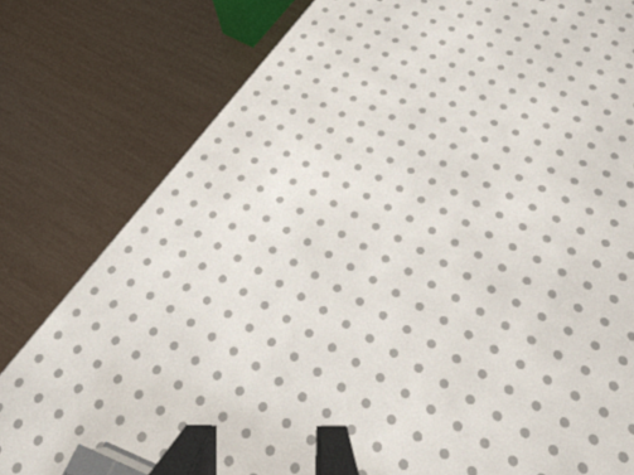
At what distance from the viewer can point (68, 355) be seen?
0.772 feet

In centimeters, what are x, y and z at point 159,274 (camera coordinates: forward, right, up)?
(24.9, -8.5, -2.0)

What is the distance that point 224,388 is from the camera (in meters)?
0.23

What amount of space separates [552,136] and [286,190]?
162 millimetres

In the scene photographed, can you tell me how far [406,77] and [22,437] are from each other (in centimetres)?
29.0

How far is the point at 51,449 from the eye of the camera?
0.720 feet

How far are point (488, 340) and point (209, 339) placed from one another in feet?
0.46

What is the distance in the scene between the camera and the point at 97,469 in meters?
0.19

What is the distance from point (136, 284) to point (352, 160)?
140 millimetres

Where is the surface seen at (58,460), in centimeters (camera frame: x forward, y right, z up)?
(21.7, -12.1, -10.5)

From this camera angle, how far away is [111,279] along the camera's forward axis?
0.25 meters

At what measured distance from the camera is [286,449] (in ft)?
0.70

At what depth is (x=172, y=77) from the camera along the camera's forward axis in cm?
114.3

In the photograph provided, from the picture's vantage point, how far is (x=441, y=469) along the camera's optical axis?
0.21 metres

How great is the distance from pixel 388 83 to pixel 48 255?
3.064 ft

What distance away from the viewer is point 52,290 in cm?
94.9

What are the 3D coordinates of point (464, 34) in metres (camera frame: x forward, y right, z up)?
(0.302, 0.099, 0.136)
